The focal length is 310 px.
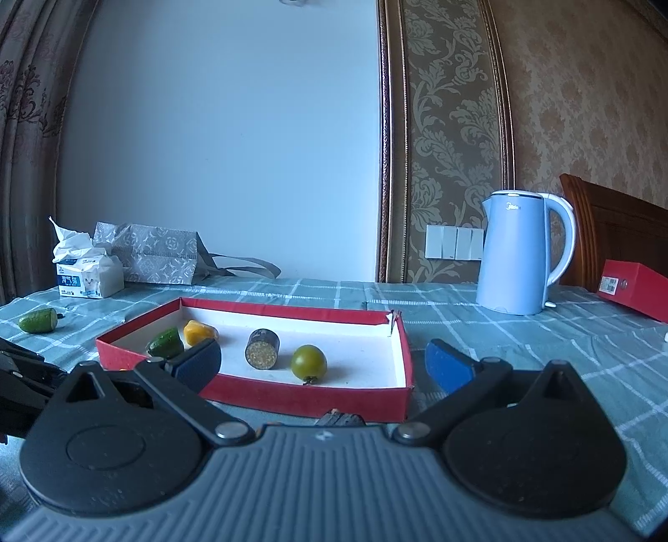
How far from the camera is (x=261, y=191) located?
2.798ft

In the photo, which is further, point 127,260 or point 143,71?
point 143,71

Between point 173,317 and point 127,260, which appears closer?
point 173,317

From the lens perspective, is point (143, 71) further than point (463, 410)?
Yes

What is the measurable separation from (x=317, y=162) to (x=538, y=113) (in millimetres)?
777

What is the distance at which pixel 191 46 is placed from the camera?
79.9 cm

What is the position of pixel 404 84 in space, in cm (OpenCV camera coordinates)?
(22.2, -50.5, 73.3)

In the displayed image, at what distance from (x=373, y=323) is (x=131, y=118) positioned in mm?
1051

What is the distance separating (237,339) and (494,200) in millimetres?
520

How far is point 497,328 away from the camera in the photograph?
1.412 feet

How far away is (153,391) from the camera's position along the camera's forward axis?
0.07m

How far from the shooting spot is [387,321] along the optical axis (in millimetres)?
397

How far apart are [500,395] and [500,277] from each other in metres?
0.53

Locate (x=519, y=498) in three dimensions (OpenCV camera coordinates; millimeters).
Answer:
(32, 38, 32)

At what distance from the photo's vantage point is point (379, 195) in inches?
30.77

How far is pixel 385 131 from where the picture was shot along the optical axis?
75.2cm

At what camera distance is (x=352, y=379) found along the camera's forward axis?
294 millimetres

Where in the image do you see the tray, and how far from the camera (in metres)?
(301, 400), 0.225 metres
